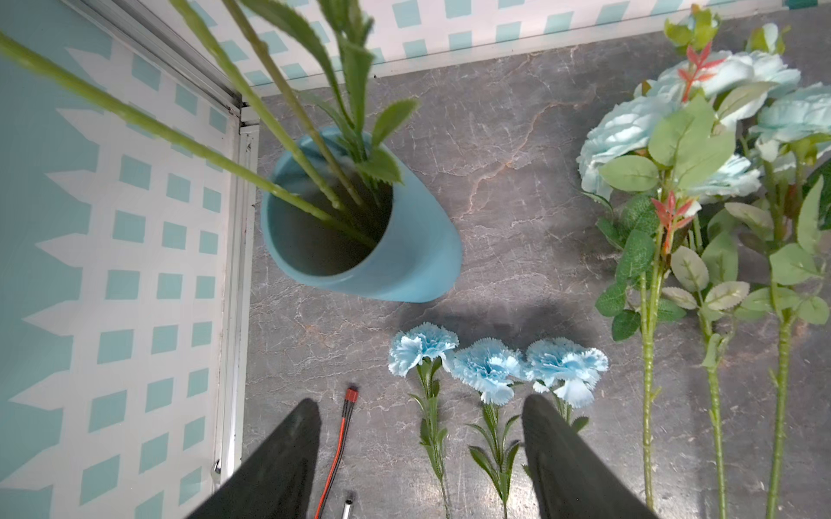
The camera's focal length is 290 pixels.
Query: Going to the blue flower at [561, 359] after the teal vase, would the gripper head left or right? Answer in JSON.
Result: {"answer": "right"}
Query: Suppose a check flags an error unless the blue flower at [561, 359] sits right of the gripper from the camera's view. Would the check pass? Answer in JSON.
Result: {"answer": "yes"}
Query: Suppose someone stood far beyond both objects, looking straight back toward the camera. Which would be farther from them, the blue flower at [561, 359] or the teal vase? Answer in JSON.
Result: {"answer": "the teal vase"}
